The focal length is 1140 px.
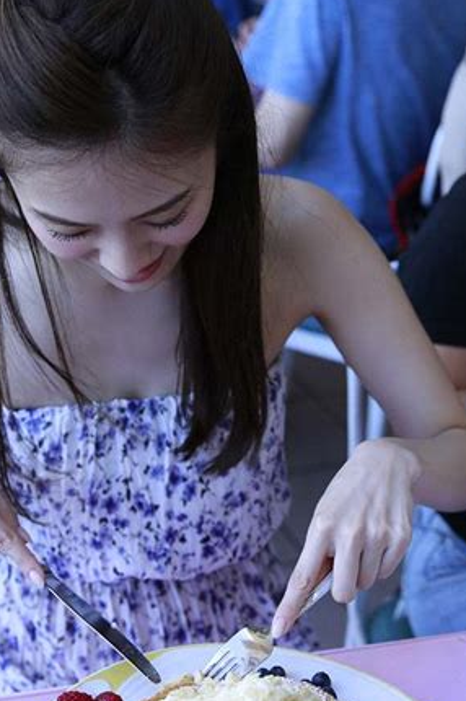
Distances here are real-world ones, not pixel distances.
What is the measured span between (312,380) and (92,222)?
2.53 m

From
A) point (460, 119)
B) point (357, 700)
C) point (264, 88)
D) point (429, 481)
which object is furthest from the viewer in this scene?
point (264, 88)

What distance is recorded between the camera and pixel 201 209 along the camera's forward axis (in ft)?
3.56

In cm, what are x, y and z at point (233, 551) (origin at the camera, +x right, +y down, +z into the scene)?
(0, 24, 134)

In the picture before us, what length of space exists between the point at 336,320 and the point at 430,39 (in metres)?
1.45

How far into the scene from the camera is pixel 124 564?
1.30 metres

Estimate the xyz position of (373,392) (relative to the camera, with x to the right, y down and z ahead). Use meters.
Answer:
(0.17, 0.05, 1.38)

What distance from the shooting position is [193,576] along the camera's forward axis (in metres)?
1.33

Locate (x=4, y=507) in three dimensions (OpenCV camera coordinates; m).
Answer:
(-0.21, 0.15, 1.05)

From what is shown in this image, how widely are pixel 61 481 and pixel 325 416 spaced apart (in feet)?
6.88

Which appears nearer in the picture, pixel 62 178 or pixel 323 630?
pixel 62 178

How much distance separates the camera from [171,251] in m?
1.13

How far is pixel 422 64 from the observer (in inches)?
104

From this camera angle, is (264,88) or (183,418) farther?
(264,88)

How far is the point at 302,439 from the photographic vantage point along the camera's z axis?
3199mm

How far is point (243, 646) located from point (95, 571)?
1.17 ft

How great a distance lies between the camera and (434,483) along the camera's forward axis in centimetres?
123

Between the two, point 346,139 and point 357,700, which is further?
point 346,139

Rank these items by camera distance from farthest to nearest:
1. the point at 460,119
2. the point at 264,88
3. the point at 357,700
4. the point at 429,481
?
the point at 264,88 → the point at 460,119 → the point at 429,481 → the point at 357,700

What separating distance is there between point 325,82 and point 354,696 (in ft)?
5.79

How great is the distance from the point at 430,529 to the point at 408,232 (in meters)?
1.18

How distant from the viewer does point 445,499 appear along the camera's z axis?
1252 millimetres

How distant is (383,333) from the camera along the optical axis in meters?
1.34
